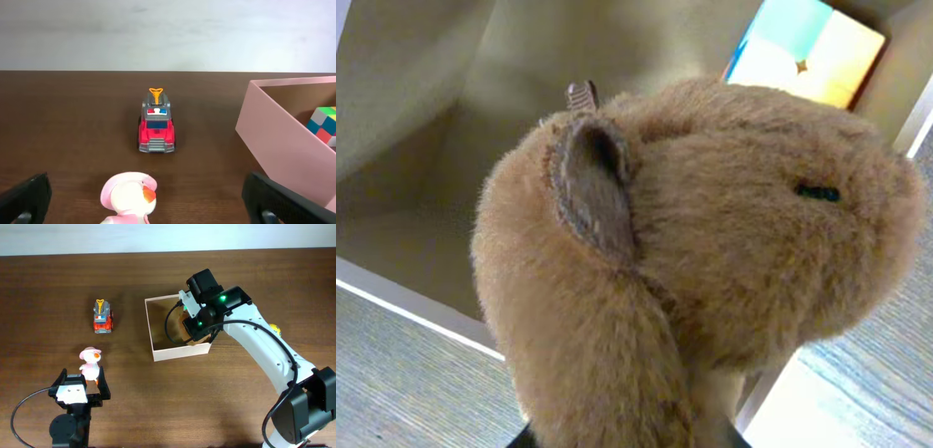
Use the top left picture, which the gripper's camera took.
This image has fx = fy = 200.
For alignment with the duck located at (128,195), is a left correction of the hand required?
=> Yes
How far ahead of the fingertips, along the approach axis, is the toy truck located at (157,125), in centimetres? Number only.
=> 20.7
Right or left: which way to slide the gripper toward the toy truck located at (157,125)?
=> right
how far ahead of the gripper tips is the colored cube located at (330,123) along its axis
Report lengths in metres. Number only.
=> 0.222
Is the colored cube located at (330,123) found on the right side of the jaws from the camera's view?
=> Yes
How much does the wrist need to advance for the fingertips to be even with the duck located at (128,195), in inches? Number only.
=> 3.7
